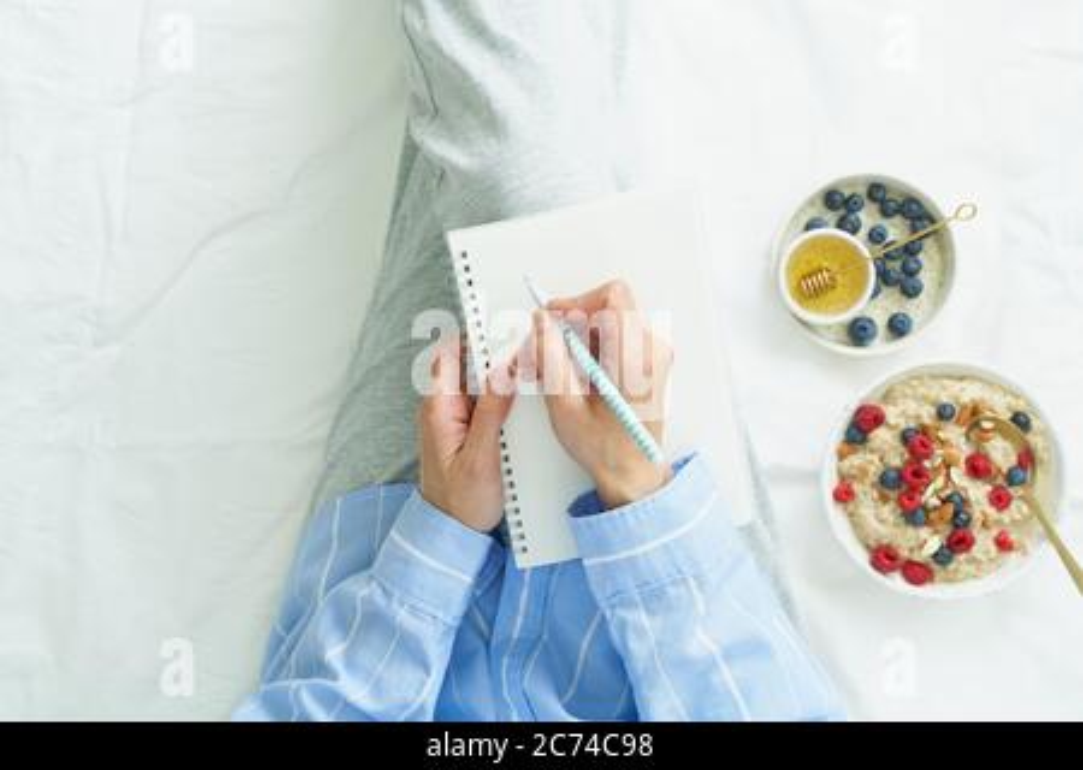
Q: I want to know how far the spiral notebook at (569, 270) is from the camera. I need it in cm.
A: Maybe 102.3 centimetres.
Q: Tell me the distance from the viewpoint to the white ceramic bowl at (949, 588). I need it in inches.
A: I'd say 43.3 inches.
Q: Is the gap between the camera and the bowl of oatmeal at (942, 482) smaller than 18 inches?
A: No
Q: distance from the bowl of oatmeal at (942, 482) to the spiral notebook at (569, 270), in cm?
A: Around 28.6 centimetres.
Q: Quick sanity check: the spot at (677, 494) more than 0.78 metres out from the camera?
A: Yes
